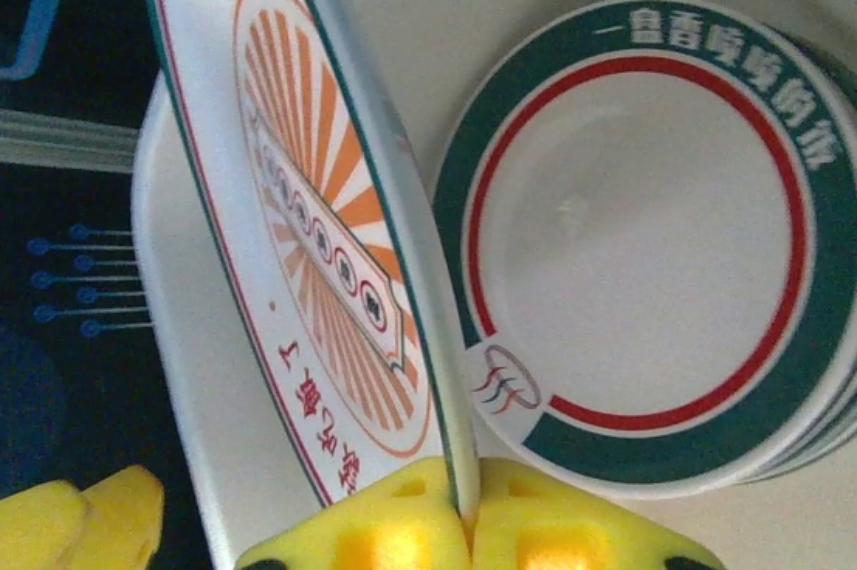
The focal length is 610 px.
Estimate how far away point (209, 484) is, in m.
0.193
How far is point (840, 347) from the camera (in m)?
0.174
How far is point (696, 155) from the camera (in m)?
0.215
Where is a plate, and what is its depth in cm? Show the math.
Location: (656, 343)
Endpoints: (614, 0), (715, 485)
Size in the image = √((715 - 614)² + (485 - 0)²) = 495 px
True size ≈ 17.2 cm
Distance from the camera = focal length × true size / size in the image = 610 × 17.2 / 495 = 21.2 cm
